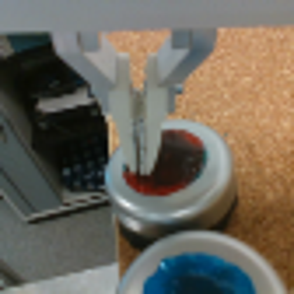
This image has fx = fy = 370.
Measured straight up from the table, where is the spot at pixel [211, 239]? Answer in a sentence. Measured up from the table, the spot at pixel [211, 239] is at 3.7 cm.
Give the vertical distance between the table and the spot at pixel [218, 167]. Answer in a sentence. Relative to the table, the height of the spot at pixel [218, 167] is 3.9 cm.
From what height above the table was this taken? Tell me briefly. The lens's height over the table is 17.8 cm.
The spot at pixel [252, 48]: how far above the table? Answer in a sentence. Relative to the table, the height of the spot at pixel [252, 48] is 0.0 cm.
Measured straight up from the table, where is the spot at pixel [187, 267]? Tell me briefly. The spot at pixel [187, 267] is 4.5 cm above the table.
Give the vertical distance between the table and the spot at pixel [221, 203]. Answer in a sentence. Measured up from the table, the spot at pixel [221, 203] is at 2.9 cm.
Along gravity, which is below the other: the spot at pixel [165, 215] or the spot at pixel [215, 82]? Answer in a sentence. Of the spot at pixel [165, 215] and the spot at pixel [215, 82], the spot at pixel [215, 82] is lower.
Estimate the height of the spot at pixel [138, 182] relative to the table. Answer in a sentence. Relative to the table, the height of the spot at pixel [138, 182] is 4.1 cm.
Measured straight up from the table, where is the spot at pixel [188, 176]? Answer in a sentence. Measured up from the table, the spot at pixel [188, 176] is at 4.0 cm.
